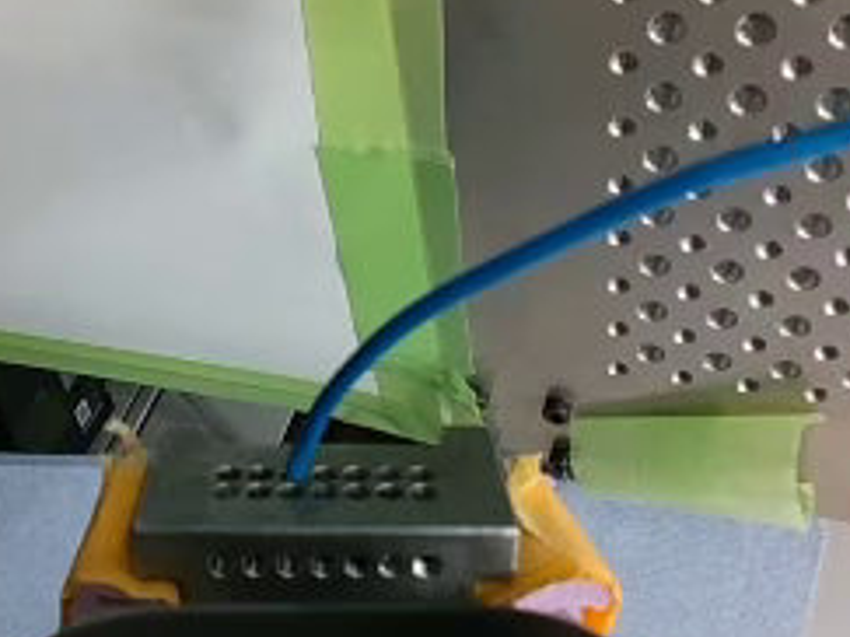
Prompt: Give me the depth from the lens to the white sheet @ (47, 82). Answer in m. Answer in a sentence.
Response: The white sheet @ (47, 82) lies at roughly 0.359 m from the camera.

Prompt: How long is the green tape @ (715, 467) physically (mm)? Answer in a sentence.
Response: Measured end to end, the green tape @ (715, 467) is approximately 75 mm.

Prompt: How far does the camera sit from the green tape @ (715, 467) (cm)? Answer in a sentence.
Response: From the viewpoint of this photo, the green tape @ (715, 467) is 36.2 cm away.

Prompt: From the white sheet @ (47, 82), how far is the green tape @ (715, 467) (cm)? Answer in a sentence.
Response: In the real scene, the white sheet @ (47, 82) and the green tape @ (715, 467) are separated by 26.3 cm, point to point.

